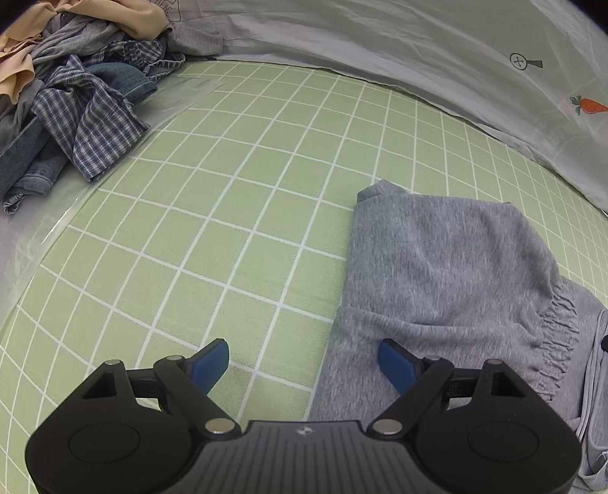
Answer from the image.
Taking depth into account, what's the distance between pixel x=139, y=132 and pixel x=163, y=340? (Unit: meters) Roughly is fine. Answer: Straight line: 0.22 meters.
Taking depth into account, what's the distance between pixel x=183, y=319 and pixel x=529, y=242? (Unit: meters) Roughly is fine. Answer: Straight line: 0.25 meters.
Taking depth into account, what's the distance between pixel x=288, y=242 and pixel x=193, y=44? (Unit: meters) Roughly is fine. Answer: Straight line: 0.39 meters.
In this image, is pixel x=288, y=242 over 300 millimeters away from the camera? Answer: no
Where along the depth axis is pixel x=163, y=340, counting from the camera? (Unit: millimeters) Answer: I'd estimate 169 millimeters.
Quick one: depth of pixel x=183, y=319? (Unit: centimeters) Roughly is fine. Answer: About 18 centimeters from the camera.
